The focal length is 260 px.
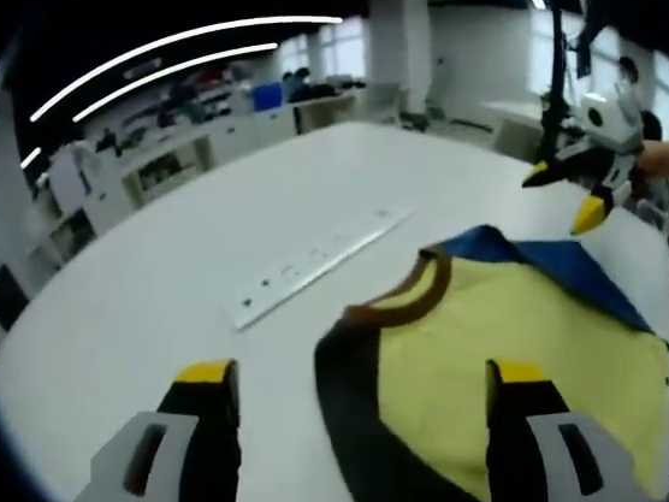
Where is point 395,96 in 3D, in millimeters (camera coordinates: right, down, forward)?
(568, -1545, 2171)

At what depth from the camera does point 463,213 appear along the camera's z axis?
1.171ft

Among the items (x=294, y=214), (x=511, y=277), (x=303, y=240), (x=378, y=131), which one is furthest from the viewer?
(x=378, y=131)

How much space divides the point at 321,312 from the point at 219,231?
258mm

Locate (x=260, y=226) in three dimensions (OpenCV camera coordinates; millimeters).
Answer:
(-119, -39, 399)

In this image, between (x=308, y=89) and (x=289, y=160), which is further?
(x=308, y=89)

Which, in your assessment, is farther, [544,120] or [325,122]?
[325,122]

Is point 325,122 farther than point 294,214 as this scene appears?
Yes

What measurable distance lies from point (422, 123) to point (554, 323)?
333.5 cm

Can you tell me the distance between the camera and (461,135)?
3.28 meters

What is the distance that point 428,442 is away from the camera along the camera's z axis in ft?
0.45

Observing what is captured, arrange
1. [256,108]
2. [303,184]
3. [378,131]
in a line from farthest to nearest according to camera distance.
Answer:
1. [256,108]
2. [378,131]
3. [303,184]

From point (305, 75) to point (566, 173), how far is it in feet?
12.79

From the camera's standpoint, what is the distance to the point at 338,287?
27.8 cm

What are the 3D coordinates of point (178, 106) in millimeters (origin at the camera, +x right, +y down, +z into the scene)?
(-3290, -2931, 3915)

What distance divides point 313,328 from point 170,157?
455.6 cm

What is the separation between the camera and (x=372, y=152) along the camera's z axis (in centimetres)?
61.6

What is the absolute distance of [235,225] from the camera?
16.34 inches

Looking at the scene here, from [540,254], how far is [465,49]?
4775 millimetres

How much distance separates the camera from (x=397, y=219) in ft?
1.19

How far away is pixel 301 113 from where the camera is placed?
312.7cm

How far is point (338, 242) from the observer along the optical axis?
339 millimetres

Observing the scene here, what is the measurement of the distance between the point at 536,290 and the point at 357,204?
295mm
